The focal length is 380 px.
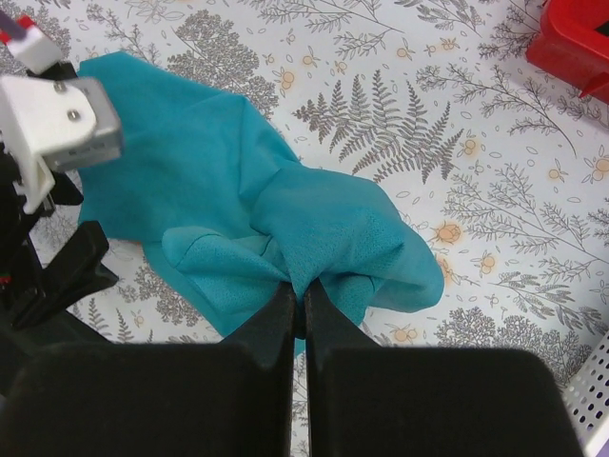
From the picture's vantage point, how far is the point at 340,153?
1.164 feet

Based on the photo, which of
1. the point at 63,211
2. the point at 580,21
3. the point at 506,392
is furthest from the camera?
the point at 63,211

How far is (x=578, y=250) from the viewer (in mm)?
334

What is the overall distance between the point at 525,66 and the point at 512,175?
9.9 cm

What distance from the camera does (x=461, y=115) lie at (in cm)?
34.1

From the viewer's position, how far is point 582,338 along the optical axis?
33.6 centimetres

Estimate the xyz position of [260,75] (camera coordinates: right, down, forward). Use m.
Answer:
(-0.043, -0.152, 0.361)

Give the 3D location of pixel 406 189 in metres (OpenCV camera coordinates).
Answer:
(0.095, -0.040, 0.349)

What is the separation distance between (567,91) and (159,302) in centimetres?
43.4

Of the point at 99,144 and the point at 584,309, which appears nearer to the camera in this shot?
the point at 99,144

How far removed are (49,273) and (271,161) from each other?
19.1cm

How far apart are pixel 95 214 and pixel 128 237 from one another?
4.2cm

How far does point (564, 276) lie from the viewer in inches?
13.23

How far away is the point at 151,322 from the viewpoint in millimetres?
382

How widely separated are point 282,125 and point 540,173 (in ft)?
0.795

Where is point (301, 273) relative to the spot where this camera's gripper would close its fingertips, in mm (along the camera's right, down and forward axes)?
(0, -5, -22)

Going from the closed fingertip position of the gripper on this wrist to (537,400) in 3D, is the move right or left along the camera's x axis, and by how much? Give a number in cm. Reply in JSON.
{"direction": "right", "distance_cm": 2.1}

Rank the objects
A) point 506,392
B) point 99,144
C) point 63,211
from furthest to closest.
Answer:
point 63,211 > point 99,144 > point 506,392

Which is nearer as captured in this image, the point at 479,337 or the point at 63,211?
the point at 479,337

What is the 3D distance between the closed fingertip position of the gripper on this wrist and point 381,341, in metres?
0.236

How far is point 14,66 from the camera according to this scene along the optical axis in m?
0.388

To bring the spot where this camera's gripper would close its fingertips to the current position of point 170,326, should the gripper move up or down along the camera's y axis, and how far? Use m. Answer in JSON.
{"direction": "down", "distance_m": 0.076}

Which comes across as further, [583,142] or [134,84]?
[134,84]

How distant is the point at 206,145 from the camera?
1.163 ft

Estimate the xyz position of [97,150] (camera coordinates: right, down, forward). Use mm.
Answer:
(-117, -46, 210)

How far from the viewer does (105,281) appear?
29.7cm

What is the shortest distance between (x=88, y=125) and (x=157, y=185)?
0.170m
